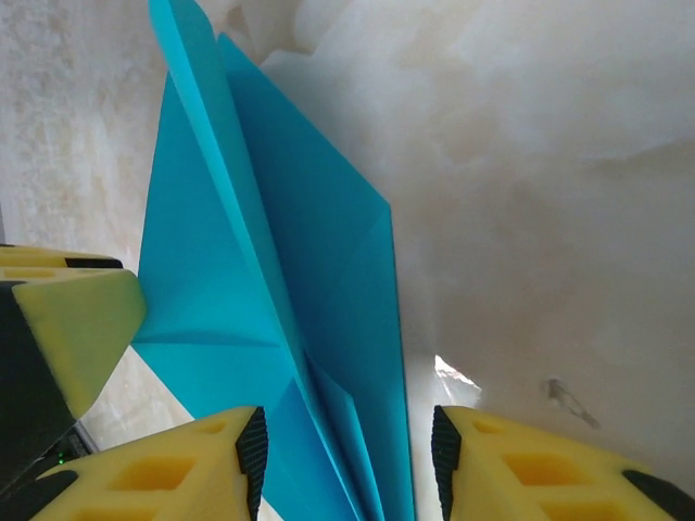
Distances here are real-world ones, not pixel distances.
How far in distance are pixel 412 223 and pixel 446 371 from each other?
36 mm

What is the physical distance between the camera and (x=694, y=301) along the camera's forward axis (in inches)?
2.66

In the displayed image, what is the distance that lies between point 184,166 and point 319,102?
0.05m

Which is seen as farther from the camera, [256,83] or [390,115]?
[256,83]

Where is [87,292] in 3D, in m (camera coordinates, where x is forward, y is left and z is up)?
(0.105, 0.065, -0.007)

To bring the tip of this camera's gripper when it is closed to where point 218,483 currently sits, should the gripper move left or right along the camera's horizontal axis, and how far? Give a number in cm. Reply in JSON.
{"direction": "left", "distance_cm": 2.1}

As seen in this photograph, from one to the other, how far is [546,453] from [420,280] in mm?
46

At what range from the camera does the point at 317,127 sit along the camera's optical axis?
0.393 feet

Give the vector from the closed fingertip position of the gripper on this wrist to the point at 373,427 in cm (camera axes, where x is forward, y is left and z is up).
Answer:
(2.5, -0.6, -1.0)

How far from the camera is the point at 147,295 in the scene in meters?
0.14

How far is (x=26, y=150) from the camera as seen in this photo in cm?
37.0

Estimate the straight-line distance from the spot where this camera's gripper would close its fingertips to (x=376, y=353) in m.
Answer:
0.03

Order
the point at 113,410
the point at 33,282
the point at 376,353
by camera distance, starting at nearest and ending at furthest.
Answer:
the point at 33,282 < the point at 376,353 < the point at 113,410

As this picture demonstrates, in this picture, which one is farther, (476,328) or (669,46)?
(476,328)

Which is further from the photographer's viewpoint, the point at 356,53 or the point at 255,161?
the point at 255,161

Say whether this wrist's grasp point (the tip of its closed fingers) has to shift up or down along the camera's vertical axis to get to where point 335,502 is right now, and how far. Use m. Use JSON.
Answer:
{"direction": "down", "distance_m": 0.038}

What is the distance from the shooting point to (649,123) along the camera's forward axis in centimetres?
6.8

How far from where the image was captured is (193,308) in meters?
0.14

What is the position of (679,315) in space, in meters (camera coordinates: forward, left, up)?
(0.069, -0.054, -0.008)

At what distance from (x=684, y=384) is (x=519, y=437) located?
28mm

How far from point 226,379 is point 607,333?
0.11m

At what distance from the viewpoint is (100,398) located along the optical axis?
31.8 cm

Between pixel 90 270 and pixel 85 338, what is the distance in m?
0.02

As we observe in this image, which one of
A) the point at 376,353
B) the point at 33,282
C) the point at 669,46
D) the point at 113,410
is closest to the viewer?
the point at 669,46

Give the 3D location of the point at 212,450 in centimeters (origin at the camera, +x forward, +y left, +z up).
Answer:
(6.9, 2.2, -3.0)

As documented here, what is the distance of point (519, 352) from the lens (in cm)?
8.9

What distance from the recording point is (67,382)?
0.321 ft
